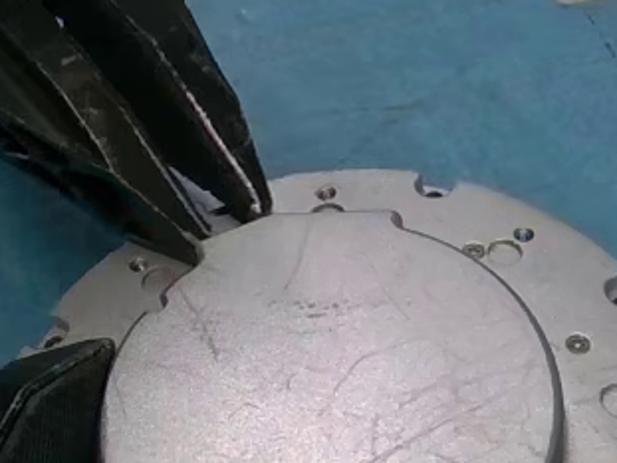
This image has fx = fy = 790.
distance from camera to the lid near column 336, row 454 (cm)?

About 8 centimeters.

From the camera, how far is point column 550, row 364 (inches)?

About 3 inches.

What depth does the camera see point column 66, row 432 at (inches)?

About 3 inches.

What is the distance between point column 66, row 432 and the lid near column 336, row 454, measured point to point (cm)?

About 3 centimeters.

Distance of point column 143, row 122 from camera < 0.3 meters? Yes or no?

Yes.

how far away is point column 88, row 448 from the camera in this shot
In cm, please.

About 9 centimeters.

